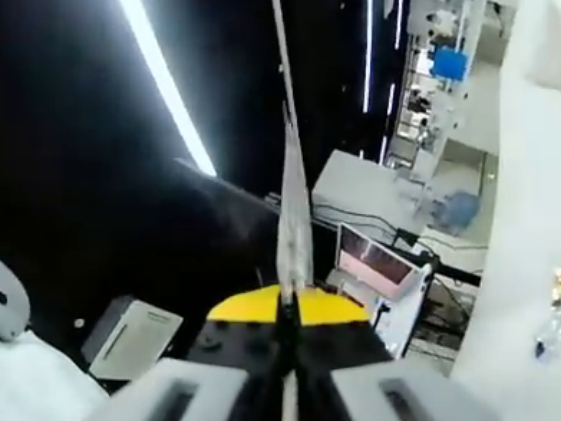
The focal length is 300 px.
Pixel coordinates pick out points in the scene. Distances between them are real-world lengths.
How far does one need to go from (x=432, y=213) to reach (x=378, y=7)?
341.0 centimetres

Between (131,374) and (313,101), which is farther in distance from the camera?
(313,101)

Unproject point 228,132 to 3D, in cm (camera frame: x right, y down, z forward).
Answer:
(-50.8, -74.5, 283.8)

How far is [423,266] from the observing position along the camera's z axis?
0.661 metres

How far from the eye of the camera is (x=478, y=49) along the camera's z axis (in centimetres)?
218.6

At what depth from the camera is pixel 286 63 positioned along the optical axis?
2830 mm

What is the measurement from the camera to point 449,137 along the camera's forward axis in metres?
2.749

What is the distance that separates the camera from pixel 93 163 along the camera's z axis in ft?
5.841

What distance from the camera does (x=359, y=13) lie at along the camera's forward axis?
373.9 centimetres

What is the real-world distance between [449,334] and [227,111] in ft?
8.851

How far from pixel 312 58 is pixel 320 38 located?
0.308m

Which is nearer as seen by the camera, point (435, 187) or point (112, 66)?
point (112, 66)

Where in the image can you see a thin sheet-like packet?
[293,201]

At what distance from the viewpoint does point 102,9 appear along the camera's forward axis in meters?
1.301

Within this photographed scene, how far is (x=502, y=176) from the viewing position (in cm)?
64.3

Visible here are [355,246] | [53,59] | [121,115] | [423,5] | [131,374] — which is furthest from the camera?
[423,5]

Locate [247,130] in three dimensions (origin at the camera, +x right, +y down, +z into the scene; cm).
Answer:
(-34.7, -82.9, 304.5)

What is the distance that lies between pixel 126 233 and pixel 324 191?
3.093m
